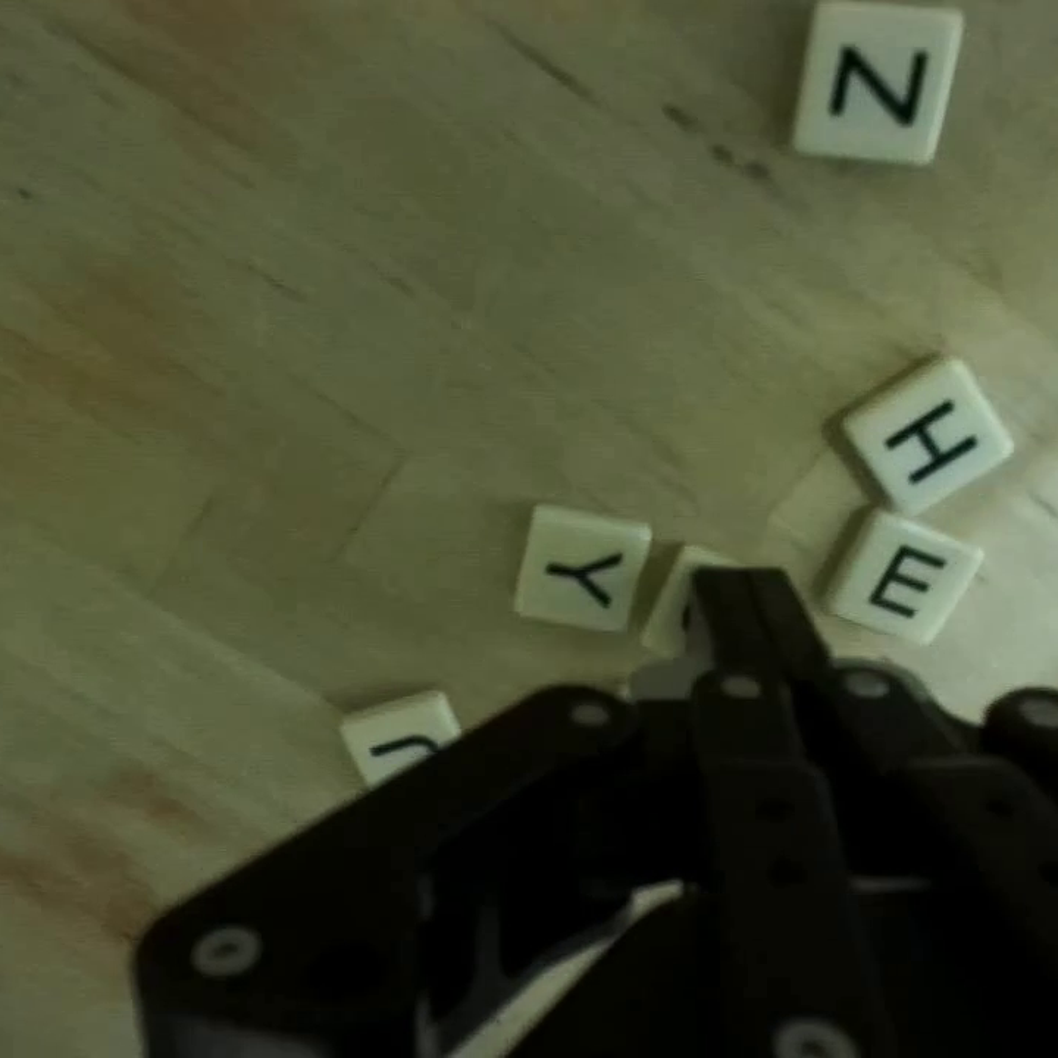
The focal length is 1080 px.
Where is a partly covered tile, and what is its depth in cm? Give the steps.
Location: (401, 733)
Opposite edges: (349, 754), (451, 709)
Size in pixels = √((451 − 349)² + (754 − 709)²) = 111 px
Actual size ≈ 1.9 cm
Depth = focal length × actual size / size in pixels = 1080 × 1.9 / 111 = 18.5 cm
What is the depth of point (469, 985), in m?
0.104
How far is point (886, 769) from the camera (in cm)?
10.8
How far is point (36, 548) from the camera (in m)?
0.174
